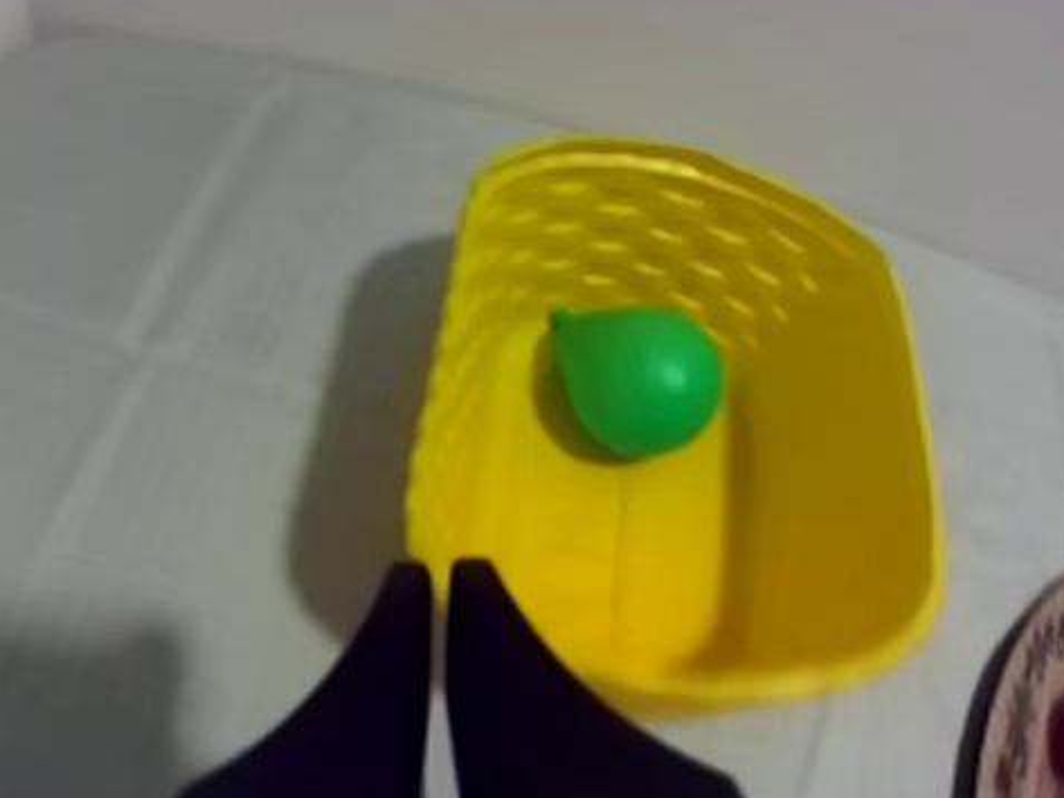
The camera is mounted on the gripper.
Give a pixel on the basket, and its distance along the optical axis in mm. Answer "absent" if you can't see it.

(844, 538), 312 millimetres

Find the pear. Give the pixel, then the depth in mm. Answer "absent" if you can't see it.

(637, 381), 363 millimetres

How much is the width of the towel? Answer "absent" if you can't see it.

absent

